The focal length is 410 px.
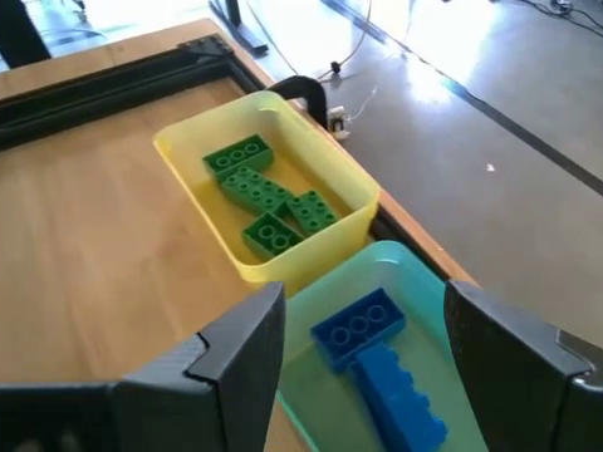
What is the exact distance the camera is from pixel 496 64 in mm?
2156

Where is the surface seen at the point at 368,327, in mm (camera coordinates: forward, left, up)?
(297, -50, -75)

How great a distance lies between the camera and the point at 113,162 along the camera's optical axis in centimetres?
46.7

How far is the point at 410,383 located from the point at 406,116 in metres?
1.822

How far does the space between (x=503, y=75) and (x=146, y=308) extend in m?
2.278

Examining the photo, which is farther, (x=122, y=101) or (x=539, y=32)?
(x=539, y=32)

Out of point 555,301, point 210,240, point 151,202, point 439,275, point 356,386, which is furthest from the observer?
point 555,301

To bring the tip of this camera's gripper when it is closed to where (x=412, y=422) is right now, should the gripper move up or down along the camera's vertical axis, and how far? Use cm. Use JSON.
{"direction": "down", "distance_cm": 9.1}

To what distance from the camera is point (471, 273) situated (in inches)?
52.41

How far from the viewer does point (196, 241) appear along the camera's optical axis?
39.0 centimetres

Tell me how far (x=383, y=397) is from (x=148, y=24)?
2884mm

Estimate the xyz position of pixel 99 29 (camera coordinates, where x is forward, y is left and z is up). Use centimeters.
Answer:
(256.2, 122.7, 120.1)

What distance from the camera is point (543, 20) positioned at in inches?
97.37

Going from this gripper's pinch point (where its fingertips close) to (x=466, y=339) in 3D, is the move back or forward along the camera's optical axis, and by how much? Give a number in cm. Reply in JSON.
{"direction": "back", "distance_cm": 2.0}

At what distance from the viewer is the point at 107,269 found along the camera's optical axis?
375mm

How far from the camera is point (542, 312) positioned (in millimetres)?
1216

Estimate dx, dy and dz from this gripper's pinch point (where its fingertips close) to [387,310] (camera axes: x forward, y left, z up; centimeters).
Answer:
(19.5, -4.7, -4.5)

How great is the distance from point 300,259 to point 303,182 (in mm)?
129

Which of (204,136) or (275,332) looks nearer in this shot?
(275,332)

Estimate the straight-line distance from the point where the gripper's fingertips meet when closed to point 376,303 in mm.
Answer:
207

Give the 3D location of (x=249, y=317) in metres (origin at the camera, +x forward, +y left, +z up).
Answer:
(0.082, 0.010, -0.018)

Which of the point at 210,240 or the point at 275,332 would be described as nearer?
the point at 275,332

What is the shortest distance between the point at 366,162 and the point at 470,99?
70.9 centimetres

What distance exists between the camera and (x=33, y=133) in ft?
1.627

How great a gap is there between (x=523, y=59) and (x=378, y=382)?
8.172ft

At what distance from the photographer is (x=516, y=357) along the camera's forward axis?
0.068 m

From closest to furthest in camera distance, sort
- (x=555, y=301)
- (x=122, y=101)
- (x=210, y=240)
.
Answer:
1. (x=210, y=240)
2. (x=122, y=101)
3. (x=555, y=301)
